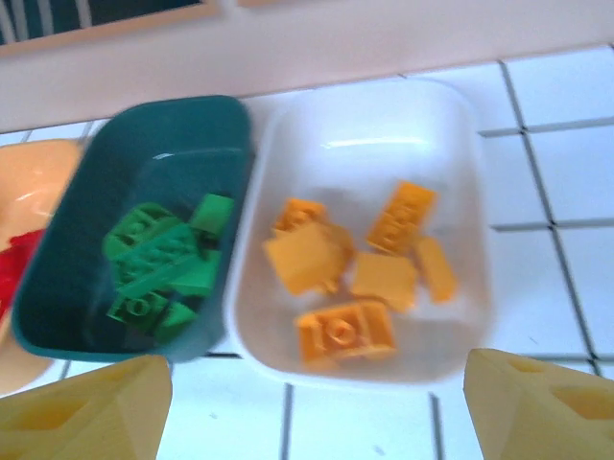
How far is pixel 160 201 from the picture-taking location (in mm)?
386

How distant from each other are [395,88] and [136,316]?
28.4 cm

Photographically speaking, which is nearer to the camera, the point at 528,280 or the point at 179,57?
the point at 528,280

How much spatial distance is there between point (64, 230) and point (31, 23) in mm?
237

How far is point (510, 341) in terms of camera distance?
25.5 centimetres

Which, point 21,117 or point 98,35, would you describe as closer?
point 98,35

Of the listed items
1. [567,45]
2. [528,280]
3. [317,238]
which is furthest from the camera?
[567,45]

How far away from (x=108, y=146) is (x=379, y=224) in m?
0.27

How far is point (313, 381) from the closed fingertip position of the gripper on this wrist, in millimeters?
126

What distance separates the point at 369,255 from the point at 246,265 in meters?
0.09

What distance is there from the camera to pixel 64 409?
0.07 metres

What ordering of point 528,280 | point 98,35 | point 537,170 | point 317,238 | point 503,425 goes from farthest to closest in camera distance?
1. point 98,35
2. point 537,170
3. point 528,280
4. point 317,238
5. point 503,425

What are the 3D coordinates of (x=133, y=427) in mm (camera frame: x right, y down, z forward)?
(-35, 40, 76)

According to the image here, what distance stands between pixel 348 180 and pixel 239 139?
11.3 centimetres

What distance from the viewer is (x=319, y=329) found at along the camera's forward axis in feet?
0.80

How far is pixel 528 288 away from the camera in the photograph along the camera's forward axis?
27.0 centimetres

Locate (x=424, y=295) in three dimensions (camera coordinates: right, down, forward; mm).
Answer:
(88, 46, 281)

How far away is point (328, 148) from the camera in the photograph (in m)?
0.37

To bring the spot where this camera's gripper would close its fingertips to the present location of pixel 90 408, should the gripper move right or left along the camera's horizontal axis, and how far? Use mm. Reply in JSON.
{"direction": "left", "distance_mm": 40}

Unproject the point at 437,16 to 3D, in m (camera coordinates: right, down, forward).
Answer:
(0.123, -0.204, 0.352)

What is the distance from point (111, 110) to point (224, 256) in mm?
337

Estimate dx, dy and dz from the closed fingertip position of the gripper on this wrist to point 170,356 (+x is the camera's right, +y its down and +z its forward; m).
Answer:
(-0.089, 0.044, 0.148)

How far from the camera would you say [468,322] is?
250mm

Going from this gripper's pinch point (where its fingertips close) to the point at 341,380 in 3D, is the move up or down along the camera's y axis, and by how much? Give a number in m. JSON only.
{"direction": "down", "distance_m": 0.046}

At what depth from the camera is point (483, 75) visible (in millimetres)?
381

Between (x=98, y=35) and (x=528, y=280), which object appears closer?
(x=528, y=280)

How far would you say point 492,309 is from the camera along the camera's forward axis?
206mm
